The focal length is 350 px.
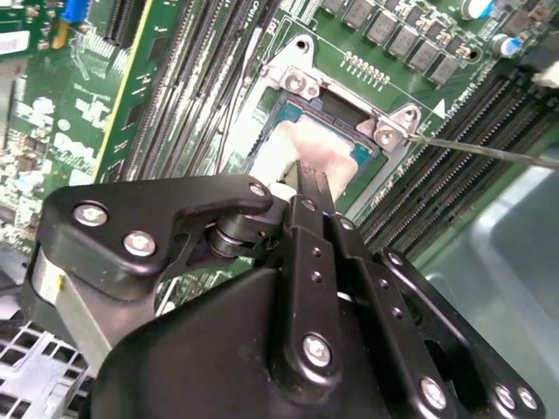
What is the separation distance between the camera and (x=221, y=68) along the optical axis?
0.485 feet

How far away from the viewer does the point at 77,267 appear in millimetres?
68

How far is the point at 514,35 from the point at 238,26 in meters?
0.108

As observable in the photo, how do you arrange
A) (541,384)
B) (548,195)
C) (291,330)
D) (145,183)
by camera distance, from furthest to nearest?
(548,195)
(541,384)
(145,183)
(291,330)

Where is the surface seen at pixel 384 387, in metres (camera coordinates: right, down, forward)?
(0.022, 0.038, 0.071)

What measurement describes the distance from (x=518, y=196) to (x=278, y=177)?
11.6 cm

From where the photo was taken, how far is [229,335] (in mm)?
66

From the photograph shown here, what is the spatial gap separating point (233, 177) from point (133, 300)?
0.181ft

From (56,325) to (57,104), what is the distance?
12.8 centimetres

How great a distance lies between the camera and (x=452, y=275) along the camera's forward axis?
0.176 meters

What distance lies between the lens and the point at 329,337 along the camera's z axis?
0.224 ft

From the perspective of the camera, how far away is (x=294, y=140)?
15.6cm

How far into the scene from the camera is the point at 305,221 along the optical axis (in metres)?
0.112

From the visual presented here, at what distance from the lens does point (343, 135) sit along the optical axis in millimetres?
158

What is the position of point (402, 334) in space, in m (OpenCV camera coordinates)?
(0.029, 0.030, 0.079)

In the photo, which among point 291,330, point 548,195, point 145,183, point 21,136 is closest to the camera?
point 291,330

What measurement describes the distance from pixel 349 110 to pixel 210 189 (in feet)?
0.267

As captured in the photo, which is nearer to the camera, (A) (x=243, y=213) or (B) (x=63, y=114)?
(A) (x=243, y=213)

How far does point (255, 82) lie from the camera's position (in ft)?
0.495

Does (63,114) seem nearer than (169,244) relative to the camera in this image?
No

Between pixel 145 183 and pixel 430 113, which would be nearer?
pixel 145 183

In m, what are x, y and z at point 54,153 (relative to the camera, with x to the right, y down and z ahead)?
(-0.116, -0.028, 0.177)

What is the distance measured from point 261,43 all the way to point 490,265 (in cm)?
14.3
